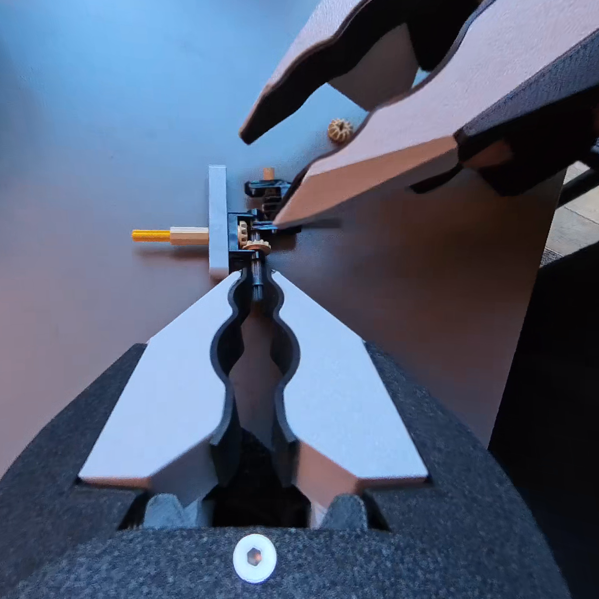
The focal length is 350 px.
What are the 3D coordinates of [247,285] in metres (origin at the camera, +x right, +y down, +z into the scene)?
(-0.020, -0.005, 0.129)

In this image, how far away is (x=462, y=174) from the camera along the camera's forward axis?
0.196m

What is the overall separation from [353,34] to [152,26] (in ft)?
0.395

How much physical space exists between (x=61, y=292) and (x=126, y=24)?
146 mm

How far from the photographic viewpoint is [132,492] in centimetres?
5.7

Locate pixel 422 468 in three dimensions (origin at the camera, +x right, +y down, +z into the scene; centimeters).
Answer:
(2.2, 3.2, 6.8)

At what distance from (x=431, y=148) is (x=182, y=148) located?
113 mm

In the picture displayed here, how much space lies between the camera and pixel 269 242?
0.527 ft

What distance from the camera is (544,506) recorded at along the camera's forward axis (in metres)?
0.145

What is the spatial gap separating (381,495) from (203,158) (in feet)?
0.516

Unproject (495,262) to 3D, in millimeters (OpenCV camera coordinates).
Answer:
(93, -17, 184)

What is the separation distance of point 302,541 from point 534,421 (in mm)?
153

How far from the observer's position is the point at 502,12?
0.103m

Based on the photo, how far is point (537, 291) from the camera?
0.677 feet

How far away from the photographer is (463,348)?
16.7 centimetres

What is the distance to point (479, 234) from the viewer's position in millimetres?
187

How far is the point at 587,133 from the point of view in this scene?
0.139 meters

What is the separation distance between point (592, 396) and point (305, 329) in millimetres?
133
